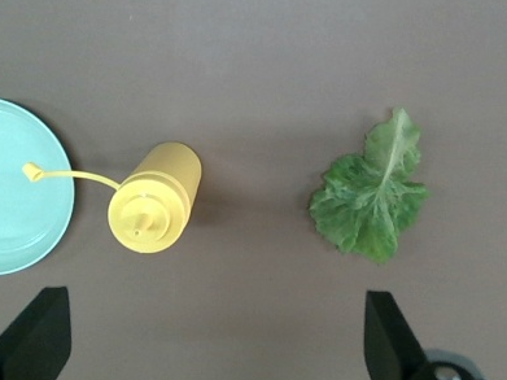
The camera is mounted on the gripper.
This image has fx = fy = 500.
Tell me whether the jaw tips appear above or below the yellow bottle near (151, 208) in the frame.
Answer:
below
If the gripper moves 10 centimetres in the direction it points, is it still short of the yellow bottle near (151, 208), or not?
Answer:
yes
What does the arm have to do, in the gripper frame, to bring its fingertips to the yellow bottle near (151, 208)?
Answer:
left: 7 centimetres, down: 4 centimetres and forward: 23 centimetres
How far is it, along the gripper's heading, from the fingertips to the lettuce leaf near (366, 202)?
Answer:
~37 centimetres
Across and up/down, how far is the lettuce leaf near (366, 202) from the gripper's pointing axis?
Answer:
right: 13 centimetres and down: 7 centimetres
